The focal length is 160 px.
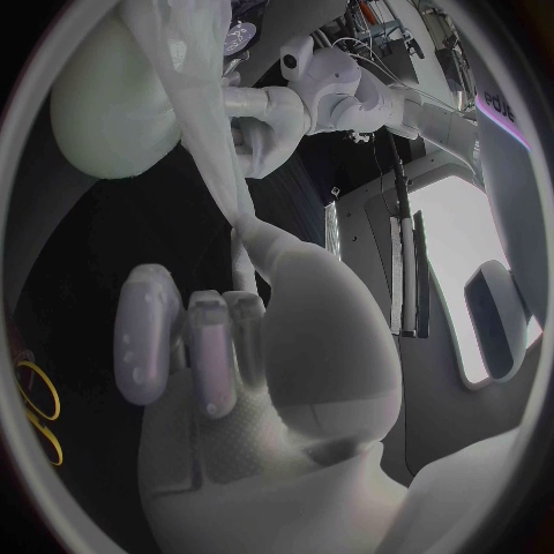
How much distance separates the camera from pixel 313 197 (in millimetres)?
2217

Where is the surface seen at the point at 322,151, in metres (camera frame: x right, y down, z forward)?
(0.813, -1.634, 2.150)

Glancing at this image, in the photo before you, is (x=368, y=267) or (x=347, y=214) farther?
(x=347, y=214)

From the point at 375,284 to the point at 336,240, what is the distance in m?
0.90

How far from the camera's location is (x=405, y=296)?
406mm

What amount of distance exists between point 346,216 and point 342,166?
720mm

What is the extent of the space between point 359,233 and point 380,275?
26.16 inches

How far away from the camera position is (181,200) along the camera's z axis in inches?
23.68

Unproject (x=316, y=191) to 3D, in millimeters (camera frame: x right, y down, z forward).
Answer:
(778, -1214, 2524)

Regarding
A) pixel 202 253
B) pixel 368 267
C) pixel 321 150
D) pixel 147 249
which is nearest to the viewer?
pixel 147 249

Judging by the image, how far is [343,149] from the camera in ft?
6.63

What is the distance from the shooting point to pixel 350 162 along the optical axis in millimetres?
2122

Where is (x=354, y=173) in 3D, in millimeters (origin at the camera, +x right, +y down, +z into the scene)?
(1404, -1413, 2220)

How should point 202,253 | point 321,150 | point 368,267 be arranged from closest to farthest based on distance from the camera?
point 202,253, point 368,267, point 321,150

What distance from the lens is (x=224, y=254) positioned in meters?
0.76

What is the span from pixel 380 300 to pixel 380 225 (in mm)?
877

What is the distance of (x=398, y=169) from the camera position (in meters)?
0.46

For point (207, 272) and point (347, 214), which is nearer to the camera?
point (207, 272)

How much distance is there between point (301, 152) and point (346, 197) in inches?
39.95

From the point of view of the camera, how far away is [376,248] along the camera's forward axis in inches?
62.02

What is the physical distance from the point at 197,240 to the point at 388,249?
1819mm

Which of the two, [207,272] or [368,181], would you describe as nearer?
[207,272]

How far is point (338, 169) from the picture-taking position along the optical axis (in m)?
2.27
